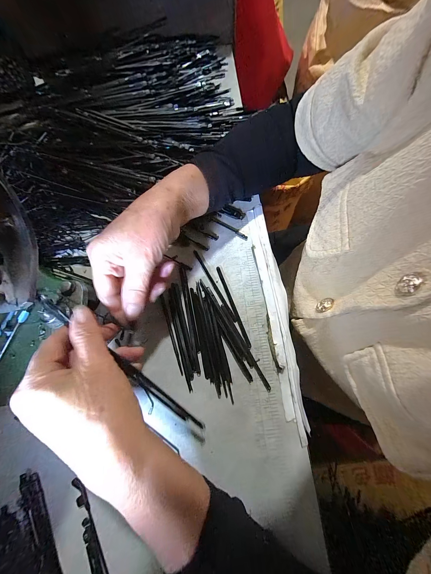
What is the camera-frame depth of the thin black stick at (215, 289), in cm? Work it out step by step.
Edge pixels: (194, 250), (235, 321)
Actual size parallel to the image plane ≈ 9.7 cm
Size in pixels = √((235 - 194)² + (321 - 250)²) = 82 px
Focal length ≈ 220 px
Distance from the camera = focal length · actual size / size in pixels = 220 · 9.7 / 82 = 26.0 cm
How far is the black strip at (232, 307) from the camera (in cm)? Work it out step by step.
Edge pixels: (217, 267), (250, 348)
Actual size parallel to the image plane ≈ 10.1 cm
Size in pixels = √((250 - 217)² + (348 - 267)²) = 87 px
Distance from the camera = focal length · actual size / size in pixels = 220 · 10.1 / 87 = 25.5 cm
